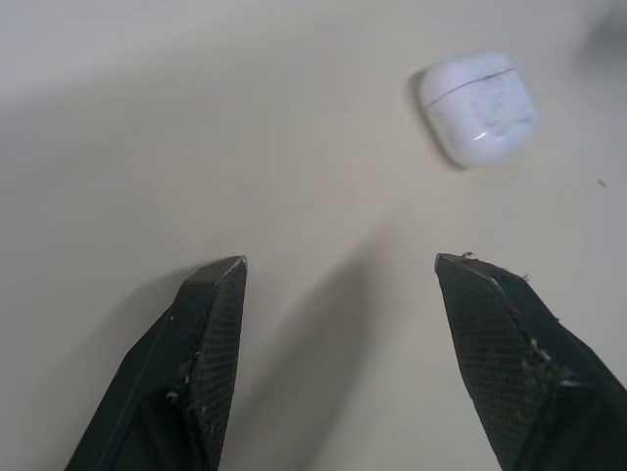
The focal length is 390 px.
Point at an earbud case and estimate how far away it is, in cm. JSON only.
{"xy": [477, 106], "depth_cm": 14.8}
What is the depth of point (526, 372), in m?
0.061
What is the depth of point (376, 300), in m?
0.117
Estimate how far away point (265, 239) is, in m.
0.107
